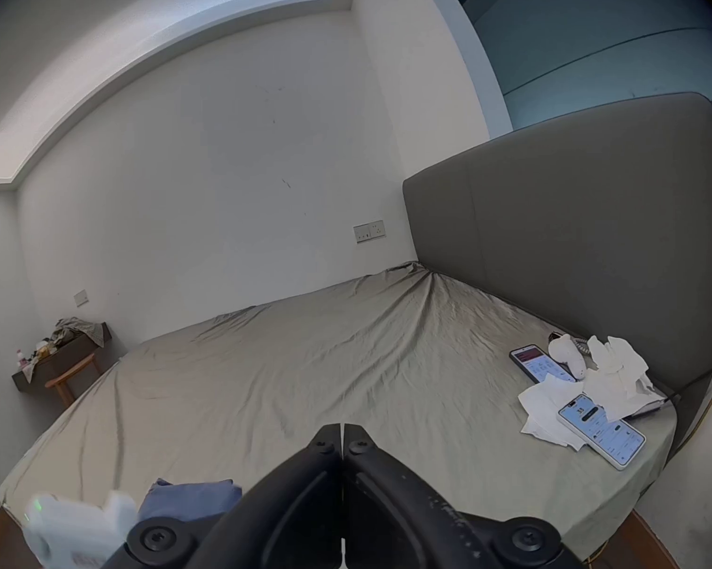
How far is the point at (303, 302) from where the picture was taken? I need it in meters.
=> 1.377 m.
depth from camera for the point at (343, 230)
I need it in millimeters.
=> 1550 mm.
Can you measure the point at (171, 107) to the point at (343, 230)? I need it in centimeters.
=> 143.4 cm.
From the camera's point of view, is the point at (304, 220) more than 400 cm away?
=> No.
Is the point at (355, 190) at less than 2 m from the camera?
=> Yes.
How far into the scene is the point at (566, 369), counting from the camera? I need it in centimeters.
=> 41.7 cm.
